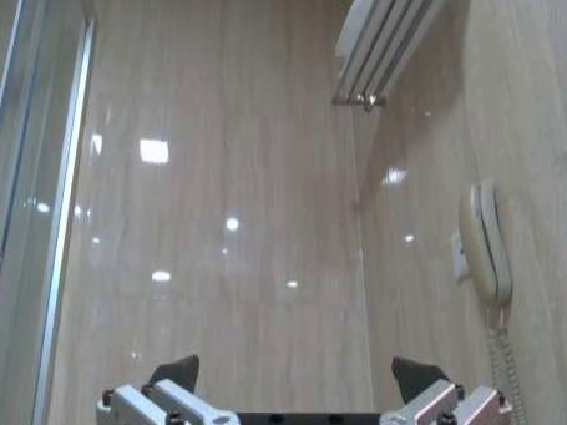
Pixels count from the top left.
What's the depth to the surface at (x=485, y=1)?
1.03 m
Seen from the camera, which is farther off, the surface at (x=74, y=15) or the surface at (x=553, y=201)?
the surface at (x=74, y=15)
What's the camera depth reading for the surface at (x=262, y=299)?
1.48 m
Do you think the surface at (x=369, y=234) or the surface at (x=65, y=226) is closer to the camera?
the surface at (x=65, y=226)
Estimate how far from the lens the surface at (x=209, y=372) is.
1.36 m
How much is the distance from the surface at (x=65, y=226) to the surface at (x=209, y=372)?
0.61 m
